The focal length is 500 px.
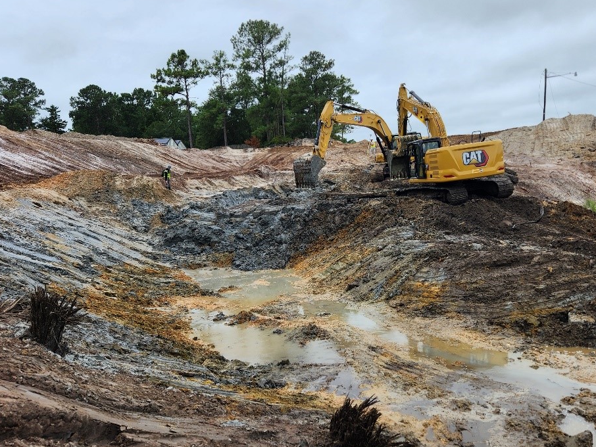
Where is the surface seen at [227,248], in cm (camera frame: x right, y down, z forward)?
(-218, 77, 1566)

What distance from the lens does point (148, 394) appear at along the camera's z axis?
4746mm

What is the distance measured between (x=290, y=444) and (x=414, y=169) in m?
13.0

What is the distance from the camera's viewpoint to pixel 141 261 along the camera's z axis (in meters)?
14.0

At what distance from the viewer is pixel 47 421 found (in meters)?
3.28

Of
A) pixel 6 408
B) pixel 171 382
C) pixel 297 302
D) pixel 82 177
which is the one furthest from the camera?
pixel 82 177

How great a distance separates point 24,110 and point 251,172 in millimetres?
32597

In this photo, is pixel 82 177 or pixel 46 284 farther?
pixel 82 177

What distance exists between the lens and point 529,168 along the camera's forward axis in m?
24.4

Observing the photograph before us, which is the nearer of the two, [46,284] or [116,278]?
[46,284]

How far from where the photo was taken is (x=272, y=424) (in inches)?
176

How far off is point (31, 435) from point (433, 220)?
36.3ft

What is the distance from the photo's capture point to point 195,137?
6275cm

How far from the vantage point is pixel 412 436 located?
4.69 metres

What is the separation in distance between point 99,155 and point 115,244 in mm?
14793

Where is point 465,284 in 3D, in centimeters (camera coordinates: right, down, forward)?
(308, 113, 910)

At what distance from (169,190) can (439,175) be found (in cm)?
1272

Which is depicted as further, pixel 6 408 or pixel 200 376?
pixel 200 376

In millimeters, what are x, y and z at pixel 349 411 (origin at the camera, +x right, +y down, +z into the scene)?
(428, 1561, 4111)

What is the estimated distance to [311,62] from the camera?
1823 inches

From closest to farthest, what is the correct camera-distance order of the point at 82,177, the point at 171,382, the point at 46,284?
1. the point at 171,382
2. the point at 46,284
3. the point at 82,177

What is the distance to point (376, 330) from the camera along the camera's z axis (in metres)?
8.23

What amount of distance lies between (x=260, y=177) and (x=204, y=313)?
69.7 ft
